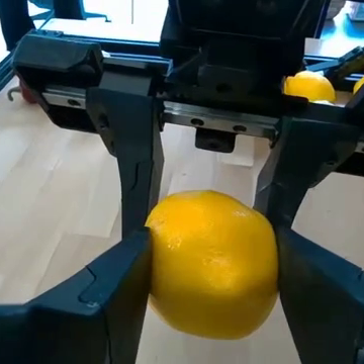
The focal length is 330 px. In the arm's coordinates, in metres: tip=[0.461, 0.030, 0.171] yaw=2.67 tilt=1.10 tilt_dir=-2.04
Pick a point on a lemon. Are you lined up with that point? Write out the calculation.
Lemon: at (212, 264)
Where the gripper would land if it went straight down: (216, 241)
Offset right in the image ~ -0.003 m
Offset up in the image ~ -0.015 m
Image right, in the arm's axes = (cos(yaw), sin(yaw)) = (cos(2.67), sin(2.67)) = (-0.891, 0.454)
Image up, in the arm's axes = (-sin(yaw), cos(yaw)) = (-0.454, -0.891)
Move = offset right * image right + offset up * image up = -0.003 * (-0.891, 0.454) + (-0.015) * (-0.454, -0.891) = (0.009, 0.012) m
New position = tip + move = (0.461, 0.030) + (0.009, 0.012) = (0.470, 0.042) m
Length of the move = sqrt(0.009**2 + 0.012**2) = 0.015 m
Lined up (within 0.02 m)? 0.015 < 0.02, so yes
